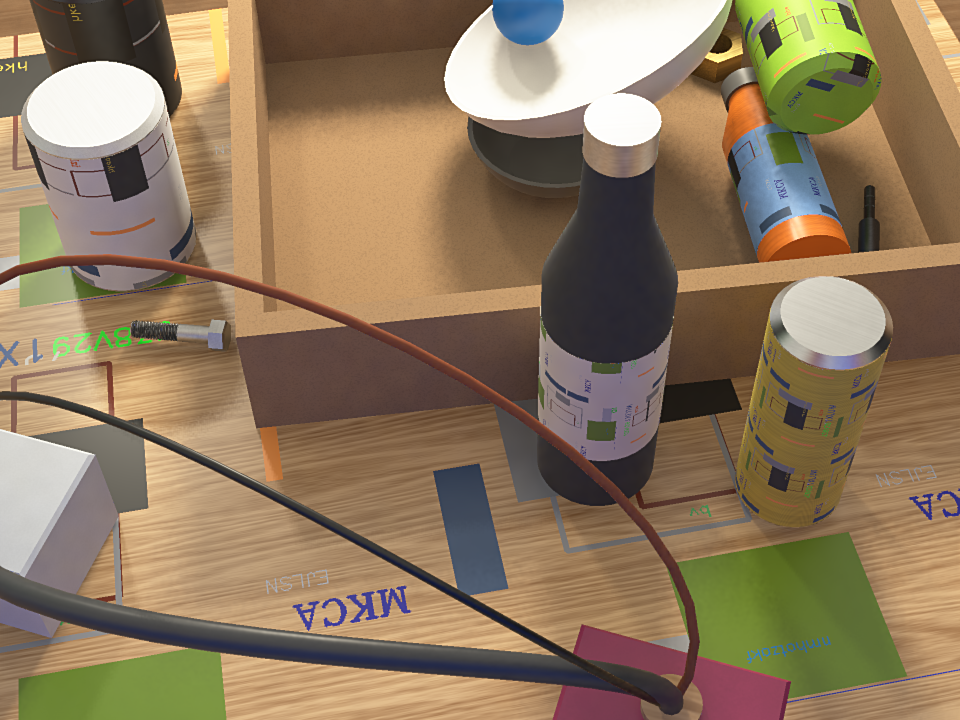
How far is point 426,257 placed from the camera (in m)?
0.84

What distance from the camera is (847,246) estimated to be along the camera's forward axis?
0.79 m

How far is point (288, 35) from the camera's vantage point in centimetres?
93.3

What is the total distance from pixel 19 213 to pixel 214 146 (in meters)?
0.12

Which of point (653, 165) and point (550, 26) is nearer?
point (653, 165)

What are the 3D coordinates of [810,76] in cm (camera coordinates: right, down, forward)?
(17.6, -15.1, 79.0)

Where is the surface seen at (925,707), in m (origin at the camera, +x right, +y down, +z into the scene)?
(0.202, 0.157, 0.671)

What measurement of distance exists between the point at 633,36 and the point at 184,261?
0.29m

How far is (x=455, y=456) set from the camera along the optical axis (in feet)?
2.50

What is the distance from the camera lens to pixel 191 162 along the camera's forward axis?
2.946ft

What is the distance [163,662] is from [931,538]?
374mm

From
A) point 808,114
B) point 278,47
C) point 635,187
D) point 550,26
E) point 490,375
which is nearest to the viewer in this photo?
point 635,187

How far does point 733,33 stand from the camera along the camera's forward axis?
935 millimetres

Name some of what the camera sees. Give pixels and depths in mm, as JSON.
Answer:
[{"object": "bottle", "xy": [607, 311], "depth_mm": 628}, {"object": "bolt", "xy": [185, 333], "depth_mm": 799}]

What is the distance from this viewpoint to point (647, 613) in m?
0.70

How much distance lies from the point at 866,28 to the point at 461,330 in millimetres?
361

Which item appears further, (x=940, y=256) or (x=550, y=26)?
(x=550, y=26)

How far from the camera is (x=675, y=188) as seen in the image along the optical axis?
2.868ft
